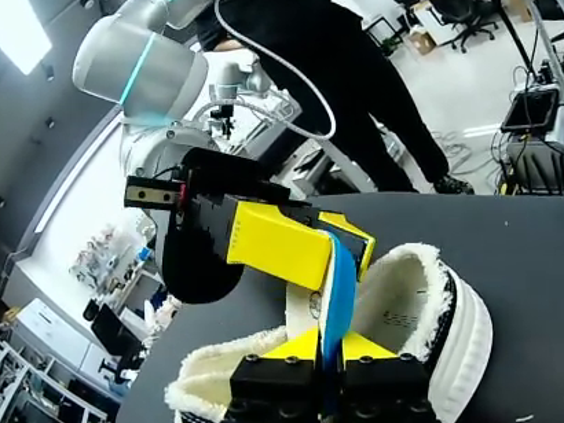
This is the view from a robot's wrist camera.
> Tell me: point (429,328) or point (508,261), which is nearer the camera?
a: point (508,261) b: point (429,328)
b
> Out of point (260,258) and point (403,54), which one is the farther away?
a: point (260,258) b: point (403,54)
b
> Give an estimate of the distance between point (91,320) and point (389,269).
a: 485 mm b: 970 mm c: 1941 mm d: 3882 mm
d
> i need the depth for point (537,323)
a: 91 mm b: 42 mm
a
